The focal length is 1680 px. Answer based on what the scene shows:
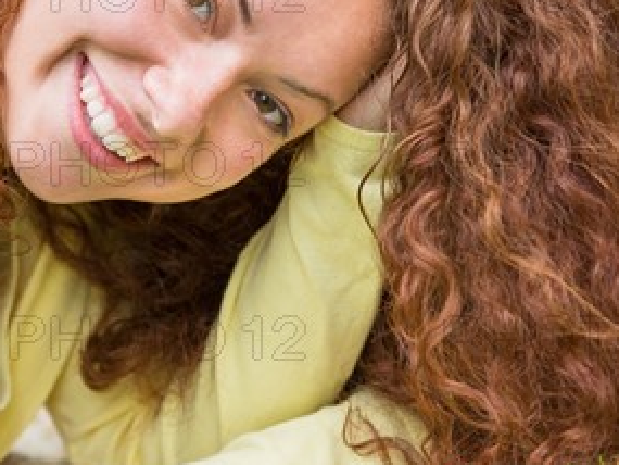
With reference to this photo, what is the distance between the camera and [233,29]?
2.24 m

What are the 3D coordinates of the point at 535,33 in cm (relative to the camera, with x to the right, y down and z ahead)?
(33, -29, 246)

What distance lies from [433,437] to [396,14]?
2.09 feet

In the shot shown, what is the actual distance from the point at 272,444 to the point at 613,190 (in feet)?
2.07

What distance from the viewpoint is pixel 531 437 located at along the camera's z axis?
245 centimetres

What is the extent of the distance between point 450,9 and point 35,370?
960mm

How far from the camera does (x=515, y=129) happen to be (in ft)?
8.11

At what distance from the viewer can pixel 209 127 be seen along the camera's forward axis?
2314 mm

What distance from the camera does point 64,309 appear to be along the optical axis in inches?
112

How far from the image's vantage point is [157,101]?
224 centimetres

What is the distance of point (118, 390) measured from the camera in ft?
9.49

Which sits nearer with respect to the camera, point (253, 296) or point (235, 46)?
point (235, 46)

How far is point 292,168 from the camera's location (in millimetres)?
2603

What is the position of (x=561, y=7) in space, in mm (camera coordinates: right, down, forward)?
(369, -330, 2490)

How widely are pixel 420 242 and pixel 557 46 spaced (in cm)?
34

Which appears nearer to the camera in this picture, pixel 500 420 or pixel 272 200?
pixel 500 420

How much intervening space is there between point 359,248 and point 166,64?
0.48 m

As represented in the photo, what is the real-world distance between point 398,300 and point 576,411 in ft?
0.99

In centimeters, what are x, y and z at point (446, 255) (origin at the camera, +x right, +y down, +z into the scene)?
(20, 3, 245)

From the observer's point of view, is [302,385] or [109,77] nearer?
[109,77]

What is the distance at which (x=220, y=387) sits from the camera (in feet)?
8.94
